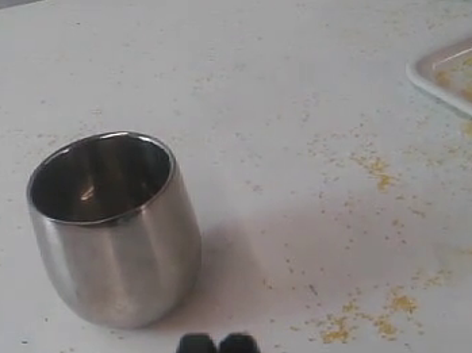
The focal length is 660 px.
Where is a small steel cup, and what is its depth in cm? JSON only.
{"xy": [115, 225], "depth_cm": 26.9}
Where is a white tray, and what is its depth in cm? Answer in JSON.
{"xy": [423, 72], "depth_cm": 46.4}
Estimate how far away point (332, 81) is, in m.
0.47
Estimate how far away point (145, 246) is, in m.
0.28
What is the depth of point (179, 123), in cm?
45.7
